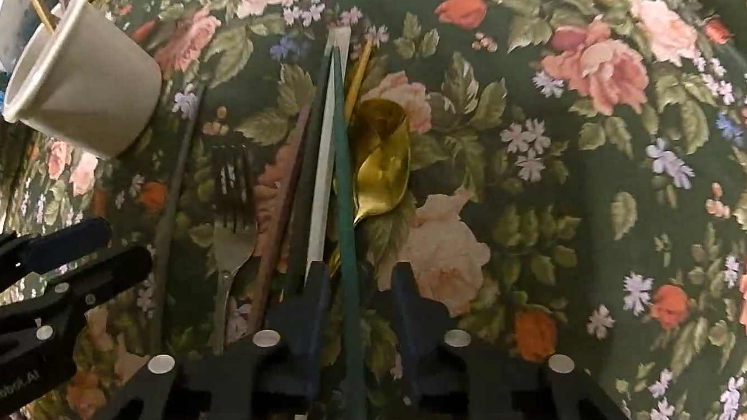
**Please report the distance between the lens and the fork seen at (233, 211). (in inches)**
6.3in

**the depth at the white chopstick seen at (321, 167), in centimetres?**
14.3cm

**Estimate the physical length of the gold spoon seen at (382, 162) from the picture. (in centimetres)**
4.8cm

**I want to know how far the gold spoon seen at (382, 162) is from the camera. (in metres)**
0.132m

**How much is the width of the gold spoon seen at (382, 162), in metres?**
0.023m

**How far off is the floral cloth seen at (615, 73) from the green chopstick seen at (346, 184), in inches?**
5.6in

